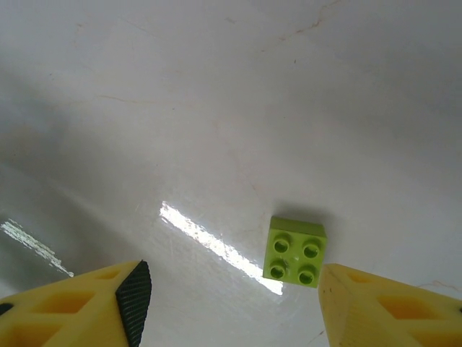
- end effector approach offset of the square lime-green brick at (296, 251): 2.1 inches.
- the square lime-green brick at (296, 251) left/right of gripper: Right.
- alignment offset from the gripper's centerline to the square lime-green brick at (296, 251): Right: 1.4 inches and down: 1.5 inches.
